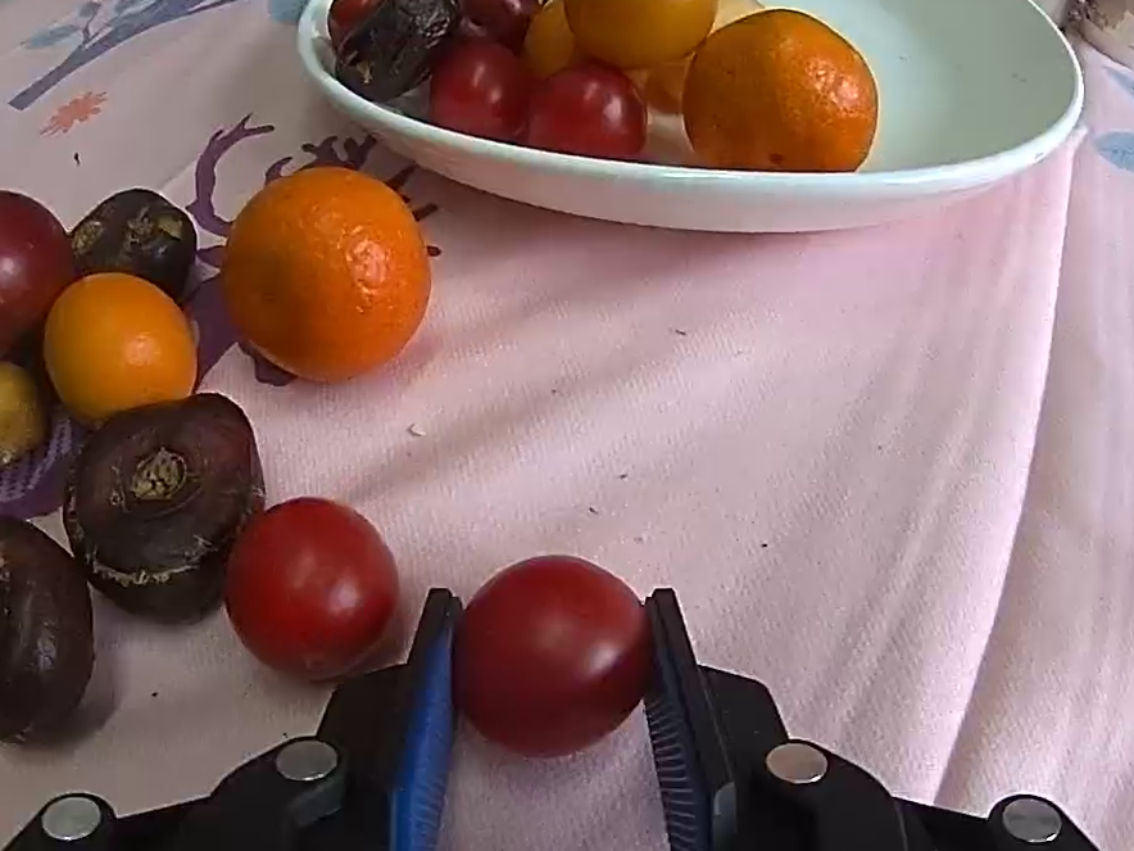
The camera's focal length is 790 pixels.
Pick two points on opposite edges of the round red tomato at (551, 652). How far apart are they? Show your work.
True size ≈ 2.9 cm
Edge pixels: (551, 556), (551, 755)
Size in the image = 755 − 556 = 199 px
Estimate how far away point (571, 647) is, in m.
0.104
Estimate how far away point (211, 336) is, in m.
0.183
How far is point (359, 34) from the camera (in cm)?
18.4
